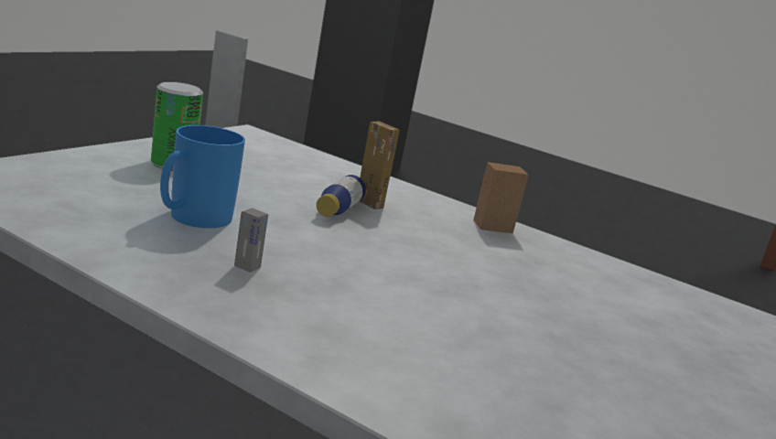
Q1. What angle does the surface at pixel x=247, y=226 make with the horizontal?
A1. About 90°.

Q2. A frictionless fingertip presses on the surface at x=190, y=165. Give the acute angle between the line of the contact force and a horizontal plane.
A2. About 1°.

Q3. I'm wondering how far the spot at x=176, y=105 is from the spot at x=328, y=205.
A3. About 10.7 in.

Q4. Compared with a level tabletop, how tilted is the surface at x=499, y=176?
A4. About 89°.

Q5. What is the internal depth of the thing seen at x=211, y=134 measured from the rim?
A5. About 4.1 in.

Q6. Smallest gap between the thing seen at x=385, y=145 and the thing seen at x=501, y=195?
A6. About 5.7 in.

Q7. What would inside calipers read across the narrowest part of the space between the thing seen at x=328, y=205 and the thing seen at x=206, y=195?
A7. About 4.6 in.

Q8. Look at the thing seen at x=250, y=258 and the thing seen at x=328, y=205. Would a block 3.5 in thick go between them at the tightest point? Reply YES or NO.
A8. YES.

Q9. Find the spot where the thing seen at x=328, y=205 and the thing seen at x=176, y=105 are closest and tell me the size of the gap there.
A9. About 8.5 in.

